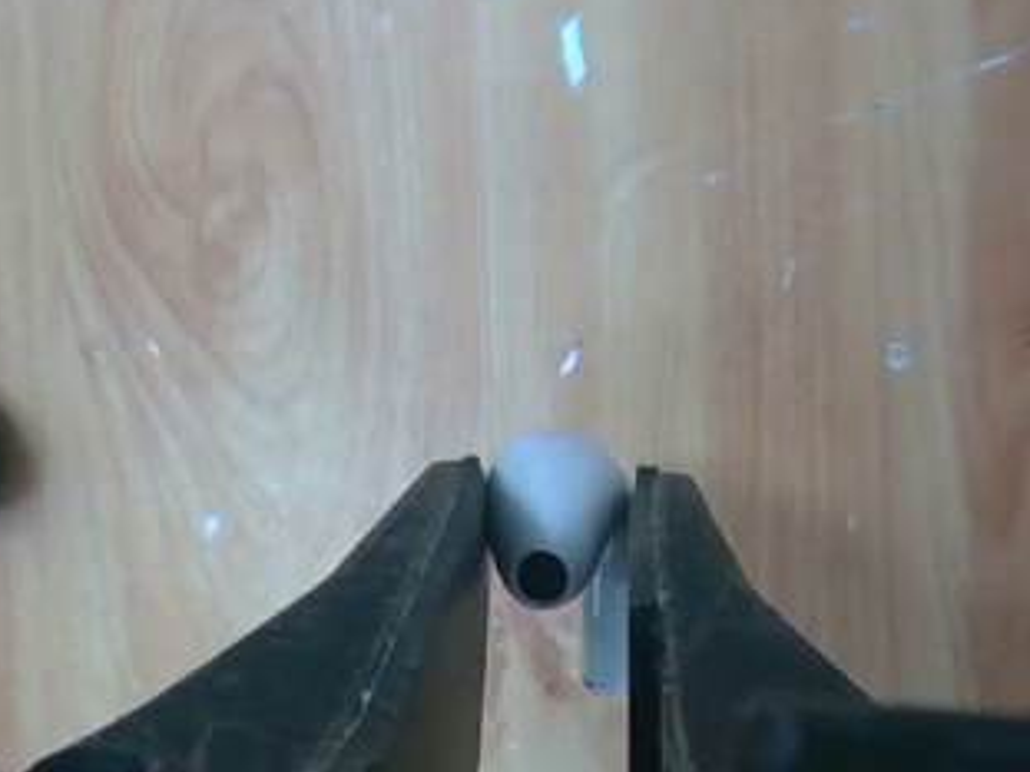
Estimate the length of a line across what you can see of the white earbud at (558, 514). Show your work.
Actual size ≈ 1.8 cm
Edge pixels: (558, 432), (558, 604)
Apparent size = 604 − 432 = 172 px
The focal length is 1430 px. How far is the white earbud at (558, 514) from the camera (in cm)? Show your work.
Distance from the camera = focal length × actual size ÷ apparent size = 1430 × 1.8 ÷ 172 = 15.0 cm
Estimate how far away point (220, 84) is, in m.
0.183
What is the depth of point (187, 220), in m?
0.186
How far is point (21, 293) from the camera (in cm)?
19.2
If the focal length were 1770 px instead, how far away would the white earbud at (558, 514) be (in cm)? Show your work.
Distance from the camera = focal length × actual size ÷ apparent size = 1770 × 1.8 ÷ 172 = 18.5 cm
